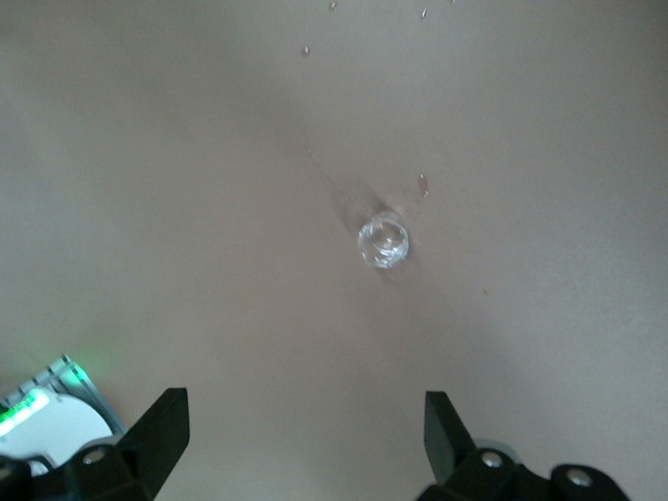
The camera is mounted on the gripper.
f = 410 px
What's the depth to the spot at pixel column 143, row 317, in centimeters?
~55.0 cm
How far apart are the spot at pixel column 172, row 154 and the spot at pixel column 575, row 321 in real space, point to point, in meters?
~0.494 m
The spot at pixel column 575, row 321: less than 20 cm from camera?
no
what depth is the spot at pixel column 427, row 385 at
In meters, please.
~0.485 m
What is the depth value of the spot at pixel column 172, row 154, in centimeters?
~48.1 cm
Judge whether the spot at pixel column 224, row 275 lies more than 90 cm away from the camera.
no
